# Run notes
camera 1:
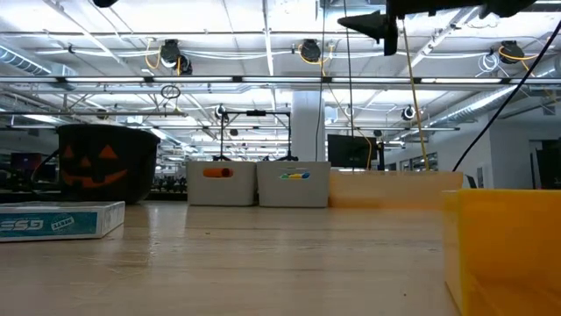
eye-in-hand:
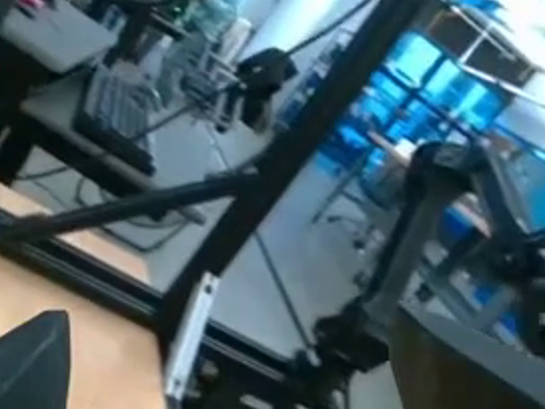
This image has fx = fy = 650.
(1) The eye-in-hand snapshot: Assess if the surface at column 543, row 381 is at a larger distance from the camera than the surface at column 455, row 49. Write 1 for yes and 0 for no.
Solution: 0
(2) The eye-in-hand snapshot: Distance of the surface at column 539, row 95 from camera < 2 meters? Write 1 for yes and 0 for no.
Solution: 0
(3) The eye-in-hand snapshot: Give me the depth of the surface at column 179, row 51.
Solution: 4.20 meters
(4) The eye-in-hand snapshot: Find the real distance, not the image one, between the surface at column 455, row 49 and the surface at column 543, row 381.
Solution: 5.20 meters
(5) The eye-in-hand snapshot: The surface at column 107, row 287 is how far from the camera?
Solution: 0.77 meters
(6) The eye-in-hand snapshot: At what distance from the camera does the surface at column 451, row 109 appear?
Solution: 5.08 meters
